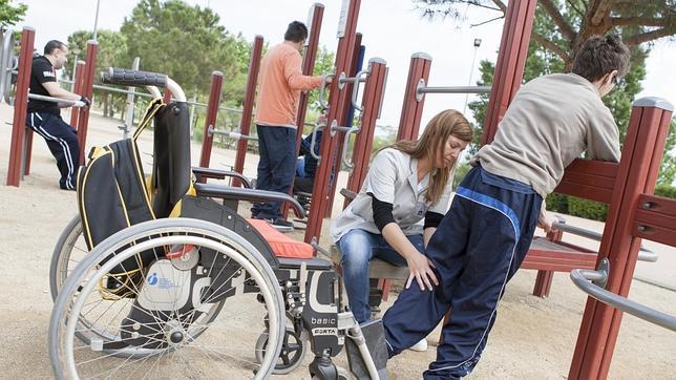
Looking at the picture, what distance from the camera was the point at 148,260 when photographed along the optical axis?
5.96 ft

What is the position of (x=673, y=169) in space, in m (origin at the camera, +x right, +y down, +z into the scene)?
(9.34, -0.57, 17.12)

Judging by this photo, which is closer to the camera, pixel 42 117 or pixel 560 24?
pixel 42 117

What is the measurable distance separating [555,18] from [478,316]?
5.43m

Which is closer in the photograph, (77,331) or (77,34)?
(77,331)

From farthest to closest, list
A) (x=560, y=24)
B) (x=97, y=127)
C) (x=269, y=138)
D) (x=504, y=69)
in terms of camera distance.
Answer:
(x=97, y=127)
(x=560, y=24)
(x=269, y=138)
(x=504, y=69)

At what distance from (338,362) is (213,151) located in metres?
12.7

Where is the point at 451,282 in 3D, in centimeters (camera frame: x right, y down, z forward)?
(40, 33, 218)

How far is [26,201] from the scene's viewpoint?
186 inches

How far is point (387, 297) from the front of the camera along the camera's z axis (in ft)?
12.1

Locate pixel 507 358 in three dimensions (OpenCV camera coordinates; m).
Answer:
(0.82, 0.82, 2.98)

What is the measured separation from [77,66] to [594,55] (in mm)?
6967

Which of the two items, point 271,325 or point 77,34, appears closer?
point 271,325

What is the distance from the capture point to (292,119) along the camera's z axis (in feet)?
16.2

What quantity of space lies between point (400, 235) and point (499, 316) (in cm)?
177

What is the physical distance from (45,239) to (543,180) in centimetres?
295

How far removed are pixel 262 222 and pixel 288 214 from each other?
3.81m

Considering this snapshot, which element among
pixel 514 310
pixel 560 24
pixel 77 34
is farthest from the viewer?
pixel 77 34

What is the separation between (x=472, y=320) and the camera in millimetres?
2080

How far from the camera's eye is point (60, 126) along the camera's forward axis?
5508 mm

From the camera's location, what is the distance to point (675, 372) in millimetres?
3236

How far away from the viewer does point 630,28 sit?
6.57m

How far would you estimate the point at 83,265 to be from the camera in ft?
5.22
